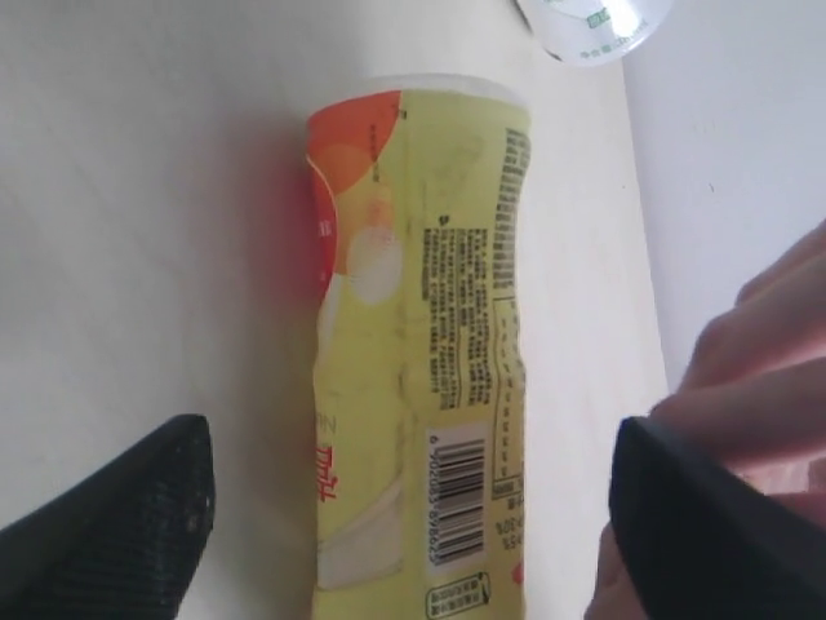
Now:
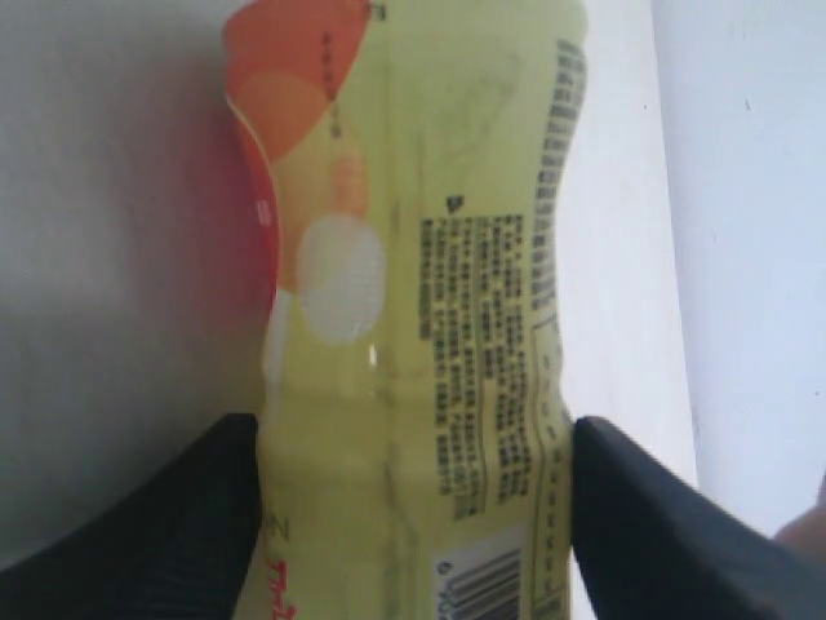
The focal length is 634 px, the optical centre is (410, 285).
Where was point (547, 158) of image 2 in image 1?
[502, 196]
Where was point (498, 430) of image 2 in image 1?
[470, 359]
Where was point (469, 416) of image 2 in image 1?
[450, 348]
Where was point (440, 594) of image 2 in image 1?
[431, 456]
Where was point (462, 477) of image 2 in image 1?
[446, 383]
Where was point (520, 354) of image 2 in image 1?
[485, 314]
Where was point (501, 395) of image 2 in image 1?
[471, 337]
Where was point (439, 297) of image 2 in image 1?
[434, 275]
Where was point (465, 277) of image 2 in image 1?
[450, 264]
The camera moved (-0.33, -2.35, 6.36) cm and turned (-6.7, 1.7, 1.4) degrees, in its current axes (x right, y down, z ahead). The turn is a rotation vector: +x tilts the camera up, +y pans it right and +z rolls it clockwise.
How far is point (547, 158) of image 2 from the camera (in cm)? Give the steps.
Match in image 1: (502, 196)
Lens distortion: small
With the camera's turn undone = (502, 196) rotated by (6.7, -1.7, -1.4) degrees = (482, 117)
Disparity in x = 482 - 547 = -65 px
Pixels from centre = 482 - 410 = 72 px
Depth = (focal length · move right - pixels from centre · move ahead) / disparity = (634 · (-0.33) - 72 · 6.36) / (-65) = (-209.22 - 457.92) / (-65) = -667.14 / (-65) = 10.3 cm
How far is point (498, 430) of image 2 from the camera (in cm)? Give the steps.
Match in image 1: (470, 359)
Lens distortion: small
With the camera's turn undone = (470, 359) rotated by (6.7, -1.7, -1.4) degrees = (452, 283)
Disparity in y = 283 - 430 = -147 px
Pixels from centre = 283 - 285 = -2 px
Depth = (focal length · move down - pixels from centre · move ahead) / disparity = (634 · (-2.35) - (-2) · 6.36) / (-147) = (-1489.9 - (-12.72)) / (-147) = -1477.18 / (-147) = 10.0 cm
